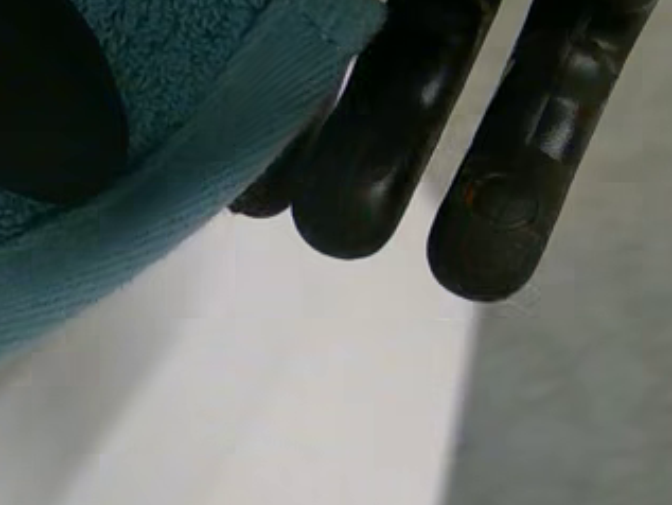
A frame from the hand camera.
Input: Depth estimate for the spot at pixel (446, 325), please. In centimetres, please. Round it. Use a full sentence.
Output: The distance between the lens and the spot at pixel (446, 325) is 53 cm.
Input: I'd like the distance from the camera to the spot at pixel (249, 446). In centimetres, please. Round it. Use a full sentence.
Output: The distance from the camera to the spot at pixel (249, 446) is 29 cm.
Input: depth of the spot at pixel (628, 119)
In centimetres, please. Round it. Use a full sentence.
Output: The distance from the camera to the spot at pixel (628, 119) comes out to 58 cm.
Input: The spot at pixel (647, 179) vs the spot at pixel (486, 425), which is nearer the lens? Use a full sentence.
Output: Weighing the spot at pixel (647, 179) against the spot at pixel (486, 425) for camera distance, the nearer is the spot at pixel (647, 179).
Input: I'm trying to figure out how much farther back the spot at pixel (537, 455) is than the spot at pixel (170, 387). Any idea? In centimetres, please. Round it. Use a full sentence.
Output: The extra depth of the spot at pixel (537, 455) over the spot at pixel (170, 387) is 45 cm.
